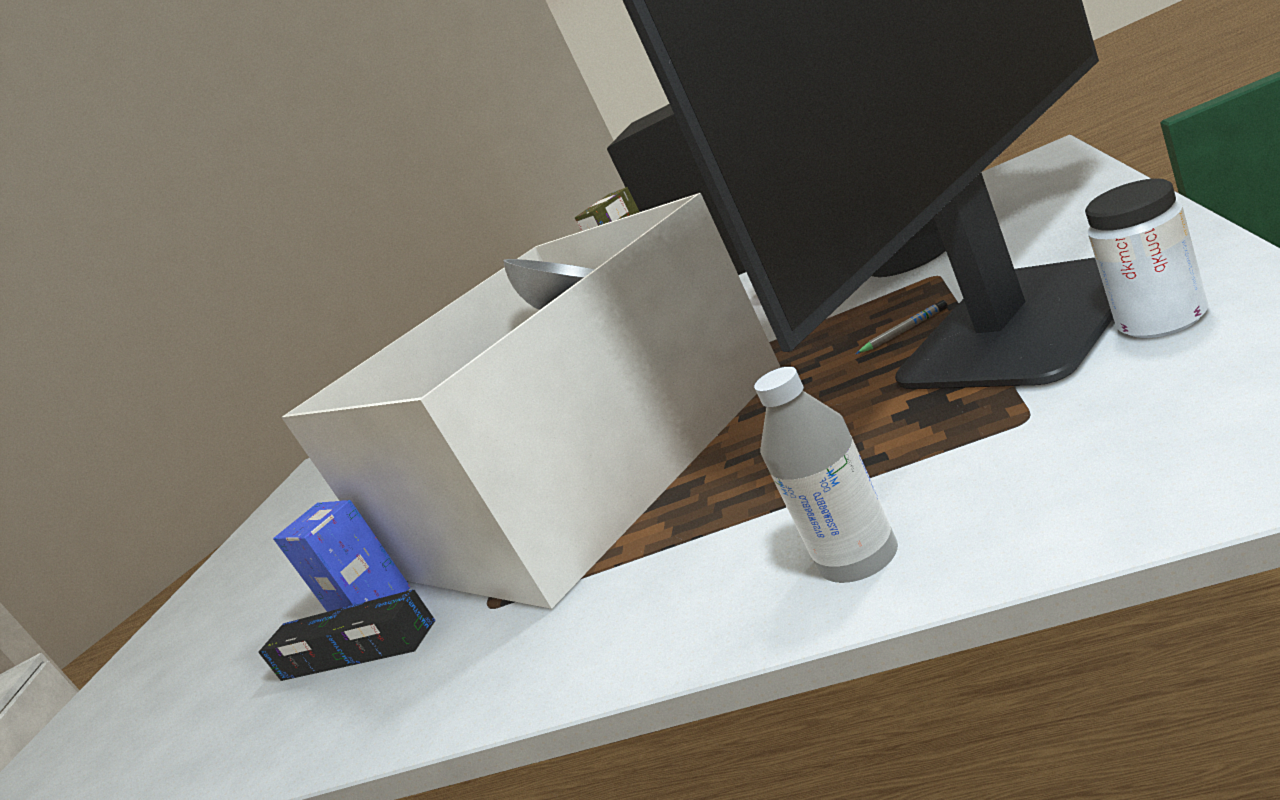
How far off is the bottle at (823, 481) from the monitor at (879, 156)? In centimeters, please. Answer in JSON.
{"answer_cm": 27.3}
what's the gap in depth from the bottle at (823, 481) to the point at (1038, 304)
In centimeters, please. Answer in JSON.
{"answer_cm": 24.0}
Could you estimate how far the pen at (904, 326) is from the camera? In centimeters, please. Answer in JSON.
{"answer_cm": 93.5}
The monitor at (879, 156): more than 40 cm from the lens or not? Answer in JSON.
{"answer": true}
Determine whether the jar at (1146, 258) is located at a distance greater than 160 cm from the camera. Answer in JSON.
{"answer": false}
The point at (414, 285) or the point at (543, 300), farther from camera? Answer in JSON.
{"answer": "point at (414, 285)"}
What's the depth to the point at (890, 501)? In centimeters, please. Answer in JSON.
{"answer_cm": 68.5}
